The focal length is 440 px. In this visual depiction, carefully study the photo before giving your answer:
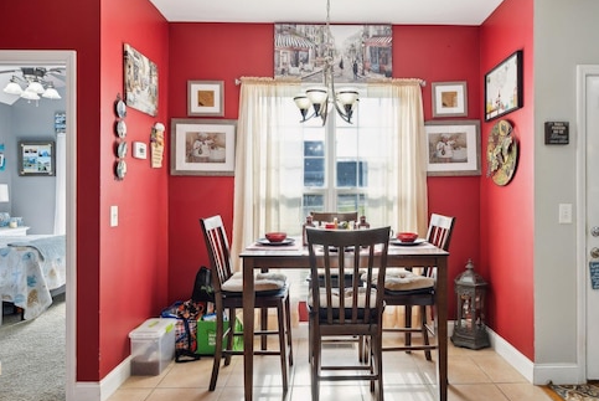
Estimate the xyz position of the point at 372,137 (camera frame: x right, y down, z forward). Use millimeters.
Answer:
(678, -583, 3973)

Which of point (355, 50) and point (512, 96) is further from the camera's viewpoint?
point (355, 50)

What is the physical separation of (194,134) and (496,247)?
282 cm

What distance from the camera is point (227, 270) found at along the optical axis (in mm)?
3264

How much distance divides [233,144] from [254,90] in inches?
20.7

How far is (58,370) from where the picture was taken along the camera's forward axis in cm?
333

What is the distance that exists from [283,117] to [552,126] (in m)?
2.19

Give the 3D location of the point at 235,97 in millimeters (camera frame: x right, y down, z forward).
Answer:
(-577, -935, 4020)

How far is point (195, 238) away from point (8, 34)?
2.00 m

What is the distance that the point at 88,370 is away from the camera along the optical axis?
2773 millimetres

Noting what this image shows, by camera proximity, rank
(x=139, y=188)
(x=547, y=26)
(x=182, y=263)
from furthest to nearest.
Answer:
(x=182, y=263)
(x=139, y=188)
(x=547, y=26)

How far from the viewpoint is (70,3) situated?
2.80 meters

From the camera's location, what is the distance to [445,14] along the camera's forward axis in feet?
12.1

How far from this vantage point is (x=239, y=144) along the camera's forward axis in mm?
3968

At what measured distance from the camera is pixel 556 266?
282 cm

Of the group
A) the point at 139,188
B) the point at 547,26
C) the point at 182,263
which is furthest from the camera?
the point at 182,263

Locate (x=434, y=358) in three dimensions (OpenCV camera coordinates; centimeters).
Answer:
(105, 122, 329)

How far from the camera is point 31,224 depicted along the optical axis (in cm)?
700

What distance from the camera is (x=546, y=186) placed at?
9.30 feet

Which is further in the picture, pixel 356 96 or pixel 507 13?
pixel 507 13

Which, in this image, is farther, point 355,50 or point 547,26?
point 355,50

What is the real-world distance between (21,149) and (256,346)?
553cm

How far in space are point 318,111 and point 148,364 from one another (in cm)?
214
